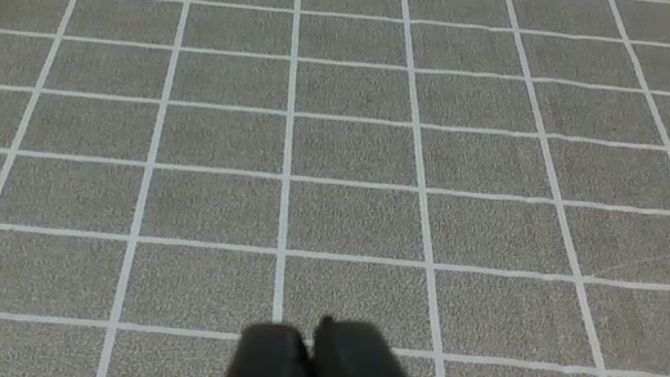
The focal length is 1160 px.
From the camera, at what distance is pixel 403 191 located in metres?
0.396

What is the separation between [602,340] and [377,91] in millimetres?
140

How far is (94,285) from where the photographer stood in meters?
0.341

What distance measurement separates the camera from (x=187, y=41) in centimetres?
45.9

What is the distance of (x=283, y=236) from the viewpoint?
1.212 ft

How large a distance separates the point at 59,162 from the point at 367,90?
0.404ft

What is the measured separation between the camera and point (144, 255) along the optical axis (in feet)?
1.160

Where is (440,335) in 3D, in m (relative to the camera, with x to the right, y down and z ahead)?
(0.030, 0.042, 0.342)

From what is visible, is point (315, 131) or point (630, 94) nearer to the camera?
point (315, 131)

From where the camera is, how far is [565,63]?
0.479 m

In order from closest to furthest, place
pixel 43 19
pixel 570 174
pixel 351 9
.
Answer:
1. pixel 570 174
2. pixel 43 19
3. pixel 351 9

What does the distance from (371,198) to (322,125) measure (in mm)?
45

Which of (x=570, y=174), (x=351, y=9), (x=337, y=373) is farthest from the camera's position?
(x=351, y=9)

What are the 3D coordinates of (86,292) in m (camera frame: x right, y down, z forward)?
(-0.072, 0.030, 0.338)

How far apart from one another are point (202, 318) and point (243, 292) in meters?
0.016

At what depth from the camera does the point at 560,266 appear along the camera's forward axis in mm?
374

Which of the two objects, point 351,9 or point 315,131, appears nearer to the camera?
point 315,131

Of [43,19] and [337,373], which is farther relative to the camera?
[43,19]

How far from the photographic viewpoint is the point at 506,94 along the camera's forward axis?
454 mm

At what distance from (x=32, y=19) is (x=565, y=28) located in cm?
22.4

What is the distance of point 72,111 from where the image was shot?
411 millimetres

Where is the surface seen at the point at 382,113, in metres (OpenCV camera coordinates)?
(0.018, -0.028, 0.432)

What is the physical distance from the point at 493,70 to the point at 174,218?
16.1 cm
